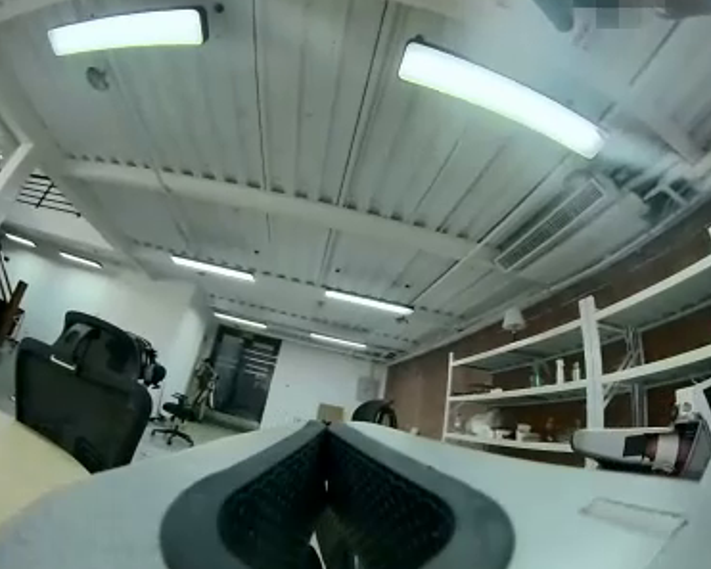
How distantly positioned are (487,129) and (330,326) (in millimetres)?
4306

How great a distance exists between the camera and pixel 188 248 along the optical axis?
153.24 inches

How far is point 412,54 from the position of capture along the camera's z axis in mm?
1077

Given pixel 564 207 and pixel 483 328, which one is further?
pixel 483 328

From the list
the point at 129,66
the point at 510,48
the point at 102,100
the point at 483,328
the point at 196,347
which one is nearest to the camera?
the point at 510,48

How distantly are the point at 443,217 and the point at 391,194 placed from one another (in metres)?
0.543

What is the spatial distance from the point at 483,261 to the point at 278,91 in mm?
2404

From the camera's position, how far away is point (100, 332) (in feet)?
2.125

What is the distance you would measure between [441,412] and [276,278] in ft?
11.066

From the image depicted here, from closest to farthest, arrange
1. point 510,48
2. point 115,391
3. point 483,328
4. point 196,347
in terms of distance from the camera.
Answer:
1. point 115,391
2. point 510,48
3. point 483,328
4. point 196,347

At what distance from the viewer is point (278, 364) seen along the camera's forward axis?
517.5 cm

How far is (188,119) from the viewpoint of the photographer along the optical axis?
1867 mm

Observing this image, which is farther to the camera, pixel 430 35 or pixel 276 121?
pixel 276 121

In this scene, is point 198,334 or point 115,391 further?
point 198,334

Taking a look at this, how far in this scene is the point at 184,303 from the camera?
4.318 metres

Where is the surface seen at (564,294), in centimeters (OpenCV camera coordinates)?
(216.9, 10.5, 271.3)

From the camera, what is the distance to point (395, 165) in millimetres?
2146

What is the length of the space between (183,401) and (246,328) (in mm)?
1850

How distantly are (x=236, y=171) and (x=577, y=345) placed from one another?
11.060ft

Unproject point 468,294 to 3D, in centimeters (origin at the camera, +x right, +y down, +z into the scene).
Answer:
(154.3, 13.2, 386.7)

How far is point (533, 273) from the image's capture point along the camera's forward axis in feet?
8.599

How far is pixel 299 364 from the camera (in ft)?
17.400

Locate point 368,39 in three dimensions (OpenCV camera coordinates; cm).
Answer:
(10.7, -134.8, 131.0)
